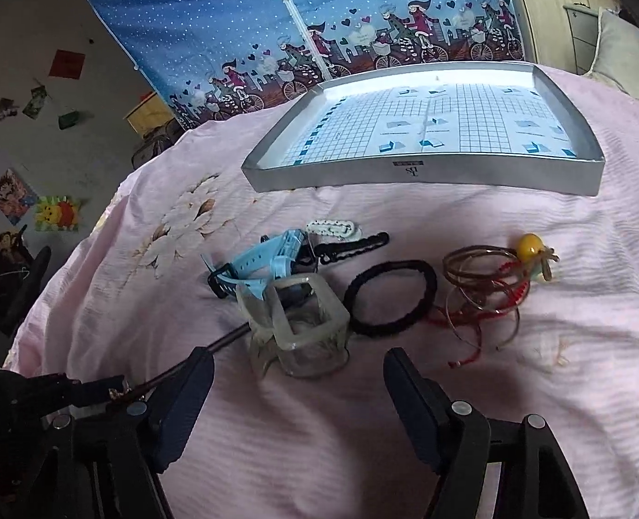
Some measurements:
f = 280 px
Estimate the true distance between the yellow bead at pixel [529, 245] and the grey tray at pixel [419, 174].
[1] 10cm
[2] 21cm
[1]
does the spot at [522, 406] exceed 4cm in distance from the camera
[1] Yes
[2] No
[1]
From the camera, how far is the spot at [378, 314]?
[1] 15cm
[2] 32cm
[1]
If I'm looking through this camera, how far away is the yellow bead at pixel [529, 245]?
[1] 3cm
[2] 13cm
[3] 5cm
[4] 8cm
[2]
